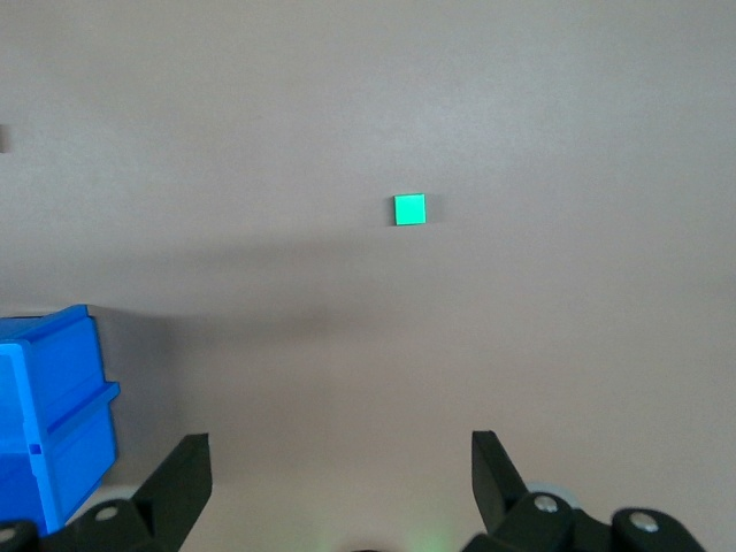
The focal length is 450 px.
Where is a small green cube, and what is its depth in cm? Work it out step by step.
Pixel: (409, 206)
Opposite edges: (409, 194), (411, 225)
Size in pixels = sqrt((411 - 409)**2 + (225 - 194)**2) = 31 px
True size ~ 3.8 cm
Depth = focal length * true size / size in pixels = 450 * 3.8 / 31 = 55.2 cm
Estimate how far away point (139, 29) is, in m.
0.526
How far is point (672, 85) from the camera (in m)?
0.523
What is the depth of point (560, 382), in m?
0.610
